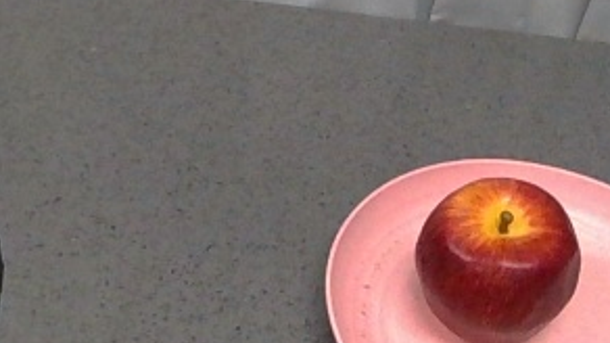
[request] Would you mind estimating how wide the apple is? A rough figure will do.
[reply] 83 mm
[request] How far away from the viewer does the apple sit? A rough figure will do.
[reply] 401 mm
